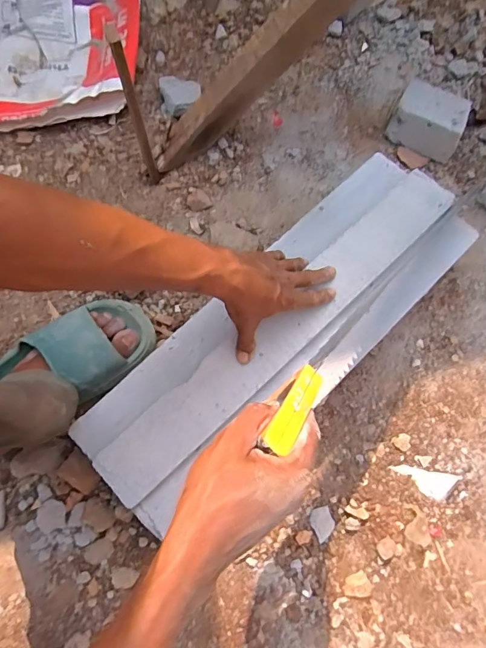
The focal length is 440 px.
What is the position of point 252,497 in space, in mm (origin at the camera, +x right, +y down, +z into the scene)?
(6, 115, 290)

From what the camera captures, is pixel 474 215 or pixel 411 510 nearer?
pixel 411 510

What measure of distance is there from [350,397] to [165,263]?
0.384 metres

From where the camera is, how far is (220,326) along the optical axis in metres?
0.576

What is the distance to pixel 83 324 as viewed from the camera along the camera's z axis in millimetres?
606

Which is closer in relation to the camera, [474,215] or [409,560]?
[409,560]

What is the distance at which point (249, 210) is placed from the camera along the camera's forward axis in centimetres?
72.4

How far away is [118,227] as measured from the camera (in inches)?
13.18

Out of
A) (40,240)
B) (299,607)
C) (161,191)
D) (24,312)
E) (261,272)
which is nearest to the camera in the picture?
(40,240)

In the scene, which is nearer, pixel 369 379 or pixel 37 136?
pixel 369 379

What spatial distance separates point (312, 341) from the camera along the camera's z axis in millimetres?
557

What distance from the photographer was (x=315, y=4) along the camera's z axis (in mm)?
578

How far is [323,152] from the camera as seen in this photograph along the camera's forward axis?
756 mm

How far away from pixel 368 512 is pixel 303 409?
34.4 centimetres

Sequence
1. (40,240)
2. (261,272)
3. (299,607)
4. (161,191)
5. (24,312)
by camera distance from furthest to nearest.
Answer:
(161,191), (24,312), (299,607), (261,272), (40,240)

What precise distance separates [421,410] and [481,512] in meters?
0.156

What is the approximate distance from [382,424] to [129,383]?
36.2cm

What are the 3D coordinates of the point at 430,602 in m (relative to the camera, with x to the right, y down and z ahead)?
(0.246, 0.367, 0.573)

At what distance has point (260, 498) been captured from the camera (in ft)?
0.952

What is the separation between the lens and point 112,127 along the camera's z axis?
78.1cm

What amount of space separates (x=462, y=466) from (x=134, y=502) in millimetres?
447

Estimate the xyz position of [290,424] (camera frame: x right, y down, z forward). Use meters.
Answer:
(0.037, 0.077, 0.335)

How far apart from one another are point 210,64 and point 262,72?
0.230m
